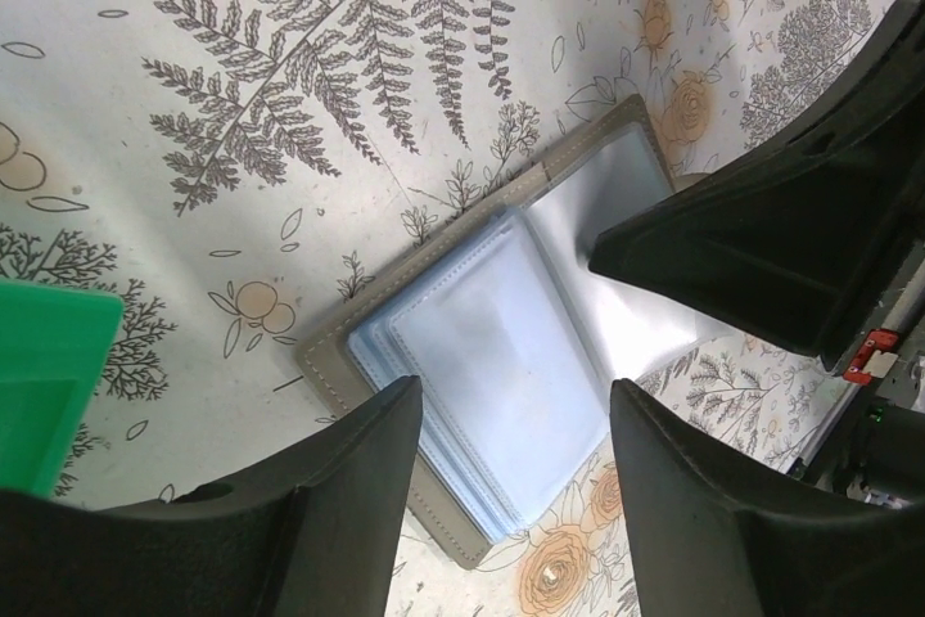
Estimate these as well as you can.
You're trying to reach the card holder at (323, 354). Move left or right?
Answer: Left
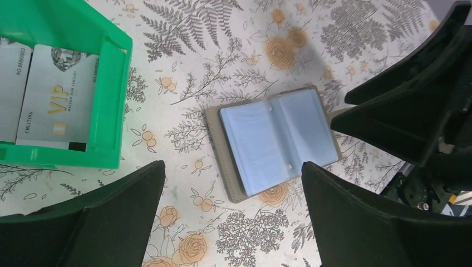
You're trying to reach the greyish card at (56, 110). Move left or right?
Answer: Left
